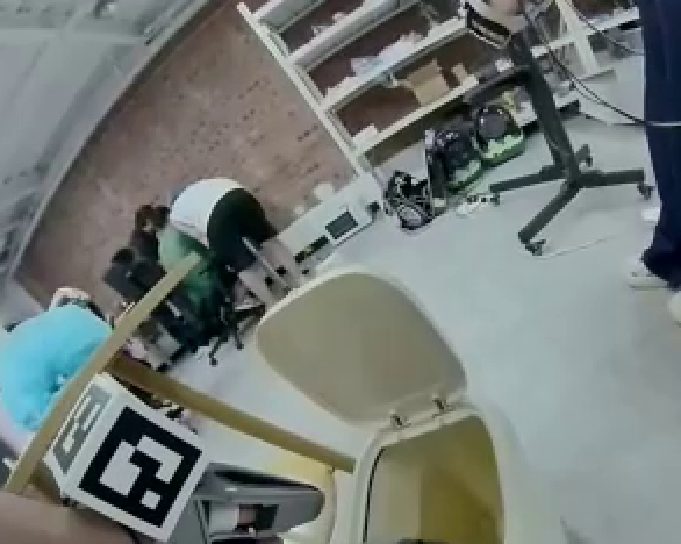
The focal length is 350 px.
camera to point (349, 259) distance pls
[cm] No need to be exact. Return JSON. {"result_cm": 276}
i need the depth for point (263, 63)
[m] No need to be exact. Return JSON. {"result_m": 3.18}
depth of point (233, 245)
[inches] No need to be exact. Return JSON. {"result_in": 98}
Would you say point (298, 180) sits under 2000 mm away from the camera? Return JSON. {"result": false}
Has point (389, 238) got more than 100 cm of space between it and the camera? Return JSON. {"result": true}
